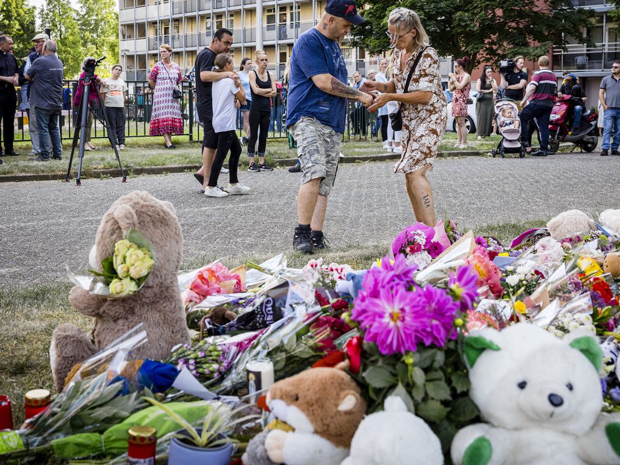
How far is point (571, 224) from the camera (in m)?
4.617
